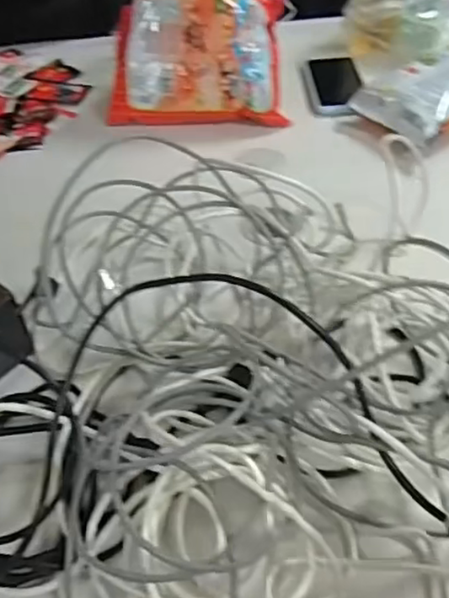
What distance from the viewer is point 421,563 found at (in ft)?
1.48

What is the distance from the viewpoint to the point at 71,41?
3.749ft

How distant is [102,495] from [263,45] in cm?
59.5

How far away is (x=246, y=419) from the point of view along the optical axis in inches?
18.75

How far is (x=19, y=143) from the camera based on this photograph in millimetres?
857

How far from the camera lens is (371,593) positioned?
0.44 metres

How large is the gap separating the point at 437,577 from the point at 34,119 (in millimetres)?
753

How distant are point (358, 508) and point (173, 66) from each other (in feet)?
1.92

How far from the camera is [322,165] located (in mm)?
802

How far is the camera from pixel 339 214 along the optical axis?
0.70m

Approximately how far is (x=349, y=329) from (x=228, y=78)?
41.6cm

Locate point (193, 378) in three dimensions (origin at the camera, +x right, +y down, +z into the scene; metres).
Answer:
(-0.025, 0.064, 0.531)

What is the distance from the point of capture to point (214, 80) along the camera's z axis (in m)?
0.82

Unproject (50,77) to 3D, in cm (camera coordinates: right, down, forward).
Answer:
(-26.9, -34.5, 98.7)

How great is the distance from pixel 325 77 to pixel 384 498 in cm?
66.4

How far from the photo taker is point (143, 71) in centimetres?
84.4

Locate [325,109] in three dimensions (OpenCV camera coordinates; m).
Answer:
(0.140, -0.263, 0.885)
